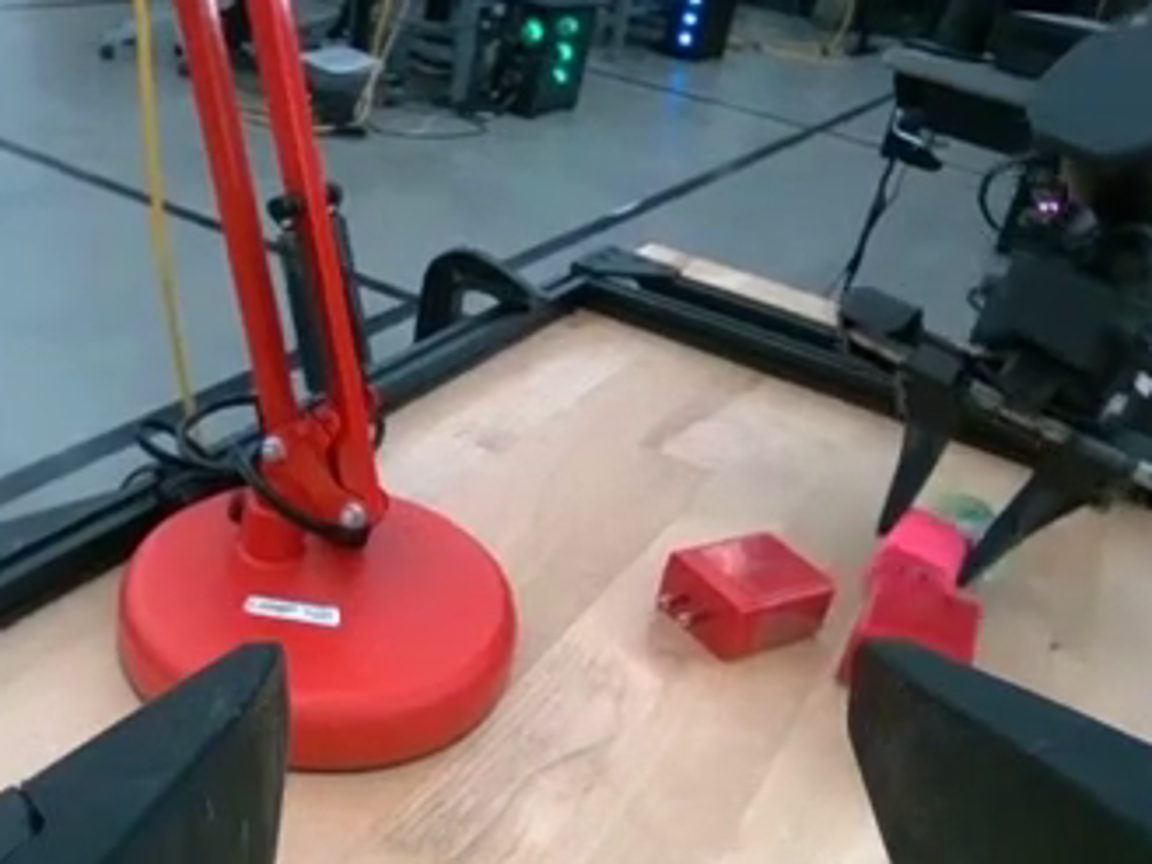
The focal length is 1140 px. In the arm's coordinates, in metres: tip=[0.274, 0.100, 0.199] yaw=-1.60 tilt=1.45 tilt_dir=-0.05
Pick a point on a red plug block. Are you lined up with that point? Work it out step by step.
Red plug block: at (744, 592)
Spot straight below the gripper: below the image
Error right in the image ≈ 0.129 m
Error up in the image ≈ 0.292 m
Image right, in the arm's axes = (cos(yaw), sin(yaw)) = (cos(-1.60), sin(-1.60)) = (-0.029, -1.000)
Image up, in the arm's axes = (-sin(yaw), cos(yaw)) = (1.000, -0.029)
Move = error right × image right + error up × image up = 0.129 × (-0.029, -1.000) + 0.292 × (1.000, -0.029) = (0.288, -0.137) m
Goal = tip + move = (0.274, 0.100) + (0.288, -0.137) = (0.562, -0.037) m
Distance to move = √(0.288² + (-0.137)²) = 0.319 m
Lined up (within 0.02 m)? 0.319 ≥ 0.02, so no
